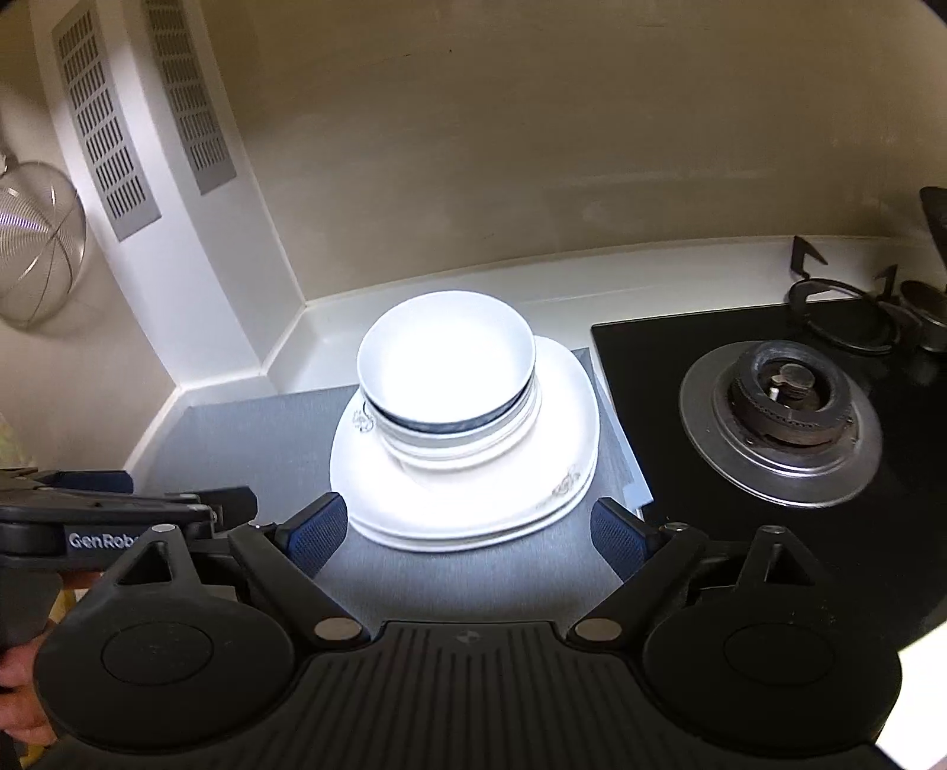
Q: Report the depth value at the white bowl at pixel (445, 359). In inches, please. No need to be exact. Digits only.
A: 12
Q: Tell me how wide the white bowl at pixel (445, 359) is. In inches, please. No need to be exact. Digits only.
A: 5
